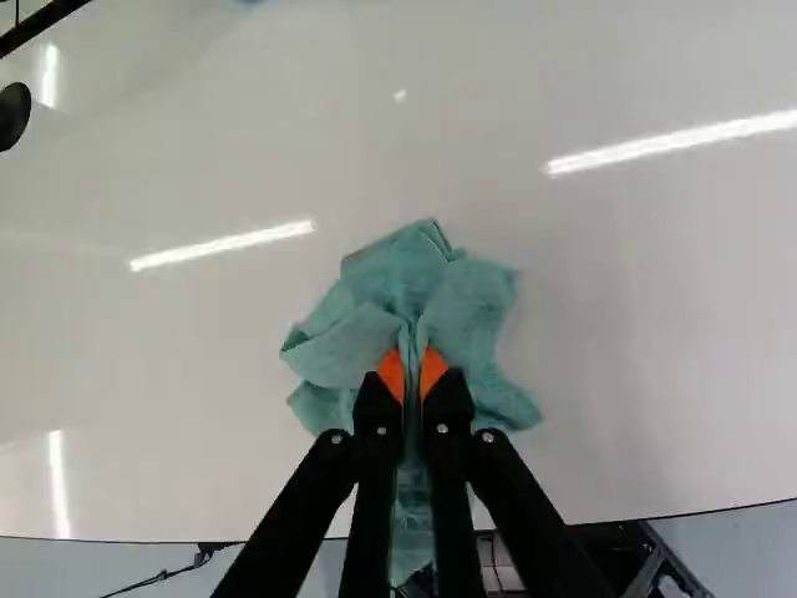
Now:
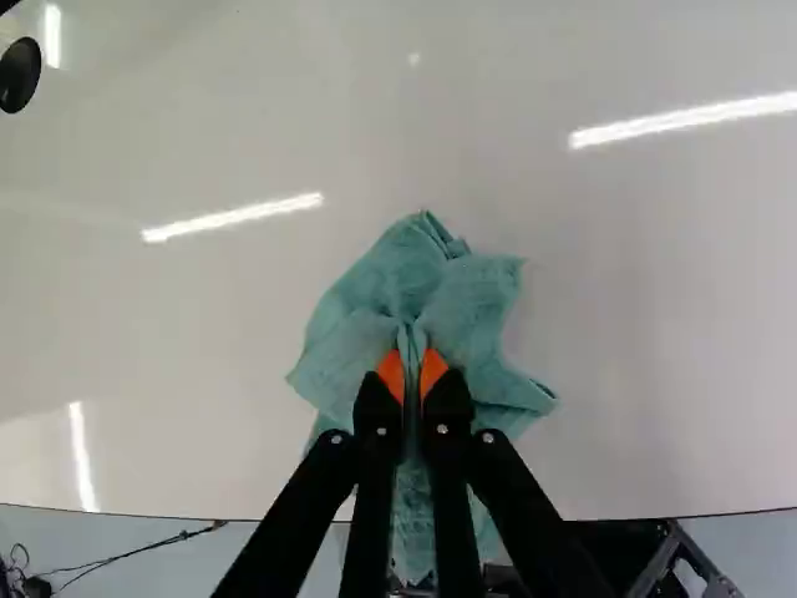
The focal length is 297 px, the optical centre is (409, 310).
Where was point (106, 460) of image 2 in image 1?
[77, 484]
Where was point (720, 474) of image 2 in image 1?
[658, 475]
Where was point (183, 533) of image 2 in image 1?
[163, 573]
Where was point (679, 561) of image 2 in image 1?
[663, 578]
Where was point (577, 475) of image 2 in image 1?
hidden
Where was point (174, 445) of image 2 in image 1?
[143, 466]
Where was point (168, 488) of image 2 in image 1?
[137, 511]
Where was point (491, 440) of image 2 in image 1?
on the gripper
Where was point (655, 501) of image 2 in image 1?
[600, 504]
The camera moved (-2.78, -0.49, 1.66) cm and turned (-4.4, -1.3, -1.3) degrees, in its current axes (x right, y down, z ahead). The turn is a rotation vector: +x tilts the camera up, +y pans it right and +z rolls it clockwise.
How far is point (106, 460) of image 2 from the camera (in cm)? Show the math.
Match in image 1: (77, 484)
Lens distortion: too large to triangulate
Depth by eye: about 27.3 cm
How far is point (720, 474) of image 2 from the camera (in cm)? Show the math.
Match in image 1: (658, 475)
Lens distortion: too large to triangulate
Depth by eye: about 17.2 cm
